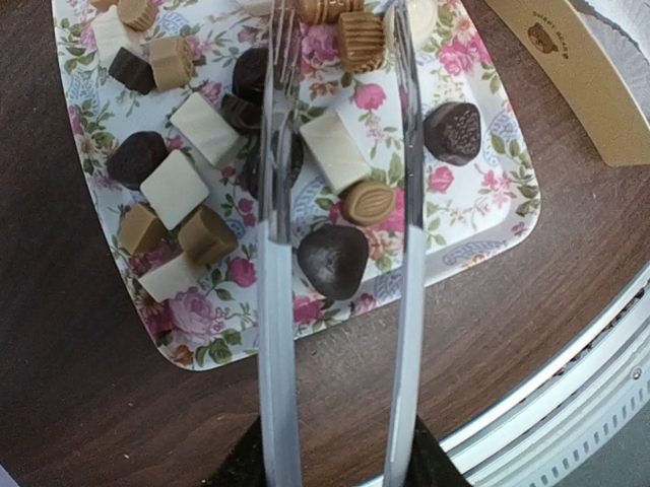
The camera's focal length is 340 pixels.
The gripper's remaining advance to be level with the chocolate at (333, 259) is 6.8 cm.
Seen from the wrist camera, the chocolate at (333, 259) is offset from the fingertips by 0.2 cm to the left.
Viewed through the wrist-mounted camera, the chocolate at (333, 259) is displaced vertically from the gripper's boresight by 2.5 cm up.
